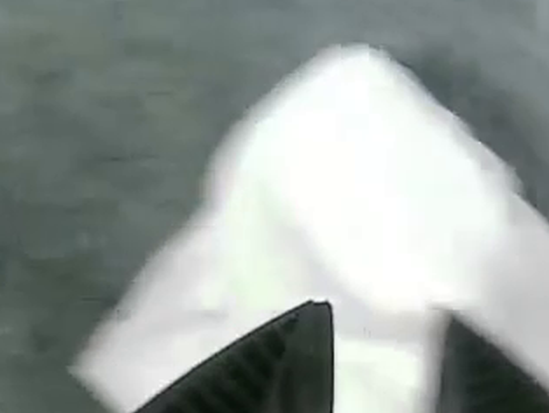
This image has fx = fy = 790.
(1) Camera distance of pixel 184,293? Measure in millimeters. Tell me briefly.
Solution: It's 218 mm away.
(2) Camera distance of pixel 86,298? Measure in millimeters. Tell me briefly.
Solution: It's 226 mm away.
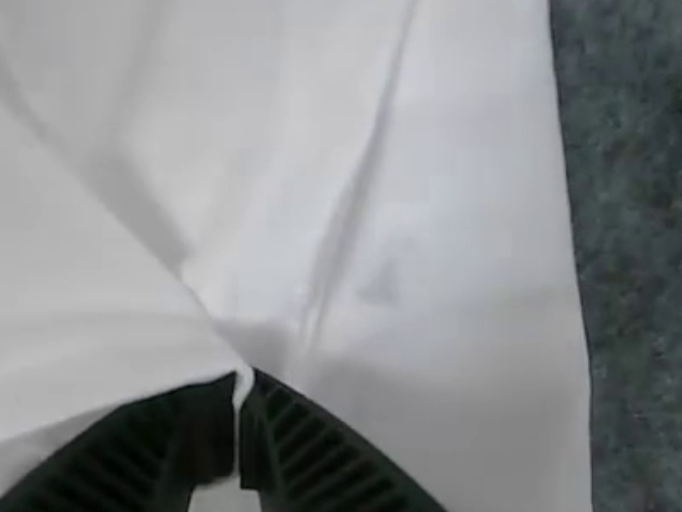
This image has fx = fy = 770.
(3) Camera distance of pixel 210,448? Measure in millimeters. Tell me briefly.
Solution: It's 121 mm away.
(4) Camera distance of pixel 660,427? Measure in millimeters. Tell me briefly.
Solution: It's 151 mm away.
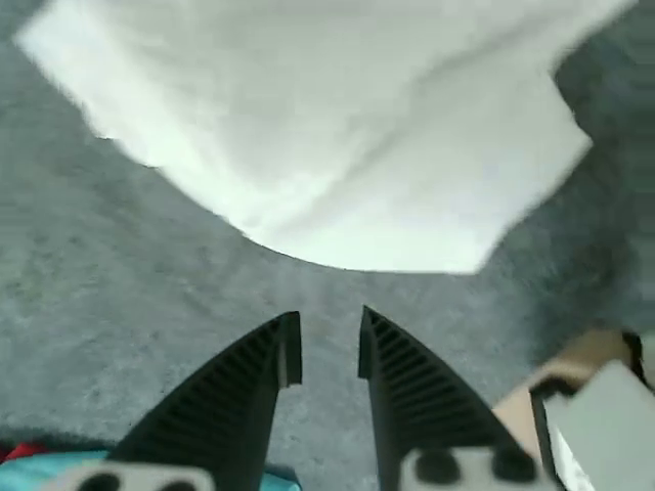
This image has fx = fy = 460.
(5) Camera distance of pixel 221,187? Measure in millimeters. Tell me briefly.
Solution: It's 203 mm away.
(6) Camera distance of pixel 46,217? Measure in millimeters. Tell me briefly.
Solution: It's 210 mm away.
